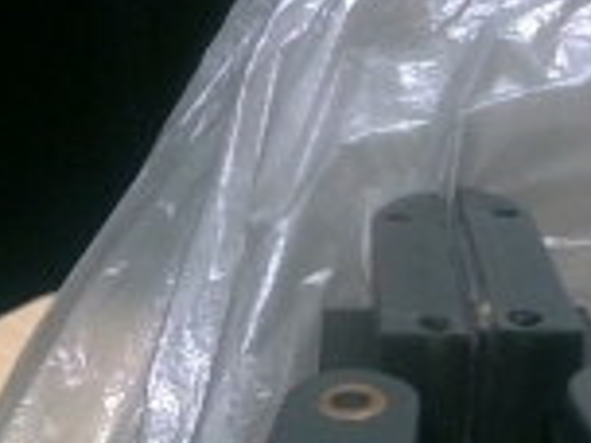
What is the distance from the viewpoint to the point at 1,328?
2.112 feet

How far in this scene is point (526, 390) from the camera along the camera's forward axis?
0.256 feet

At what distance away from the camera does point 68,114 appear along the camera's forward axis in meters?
1.41

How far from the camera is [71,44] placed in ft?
4.56

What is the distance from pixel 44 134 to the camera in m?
1.38

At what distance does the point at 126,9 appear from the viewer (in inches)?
51.98

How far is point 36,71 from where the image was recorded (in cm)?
134.5

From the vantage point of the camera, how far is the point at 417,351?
0.260 ft

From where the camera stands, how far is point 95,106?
57.22 inches
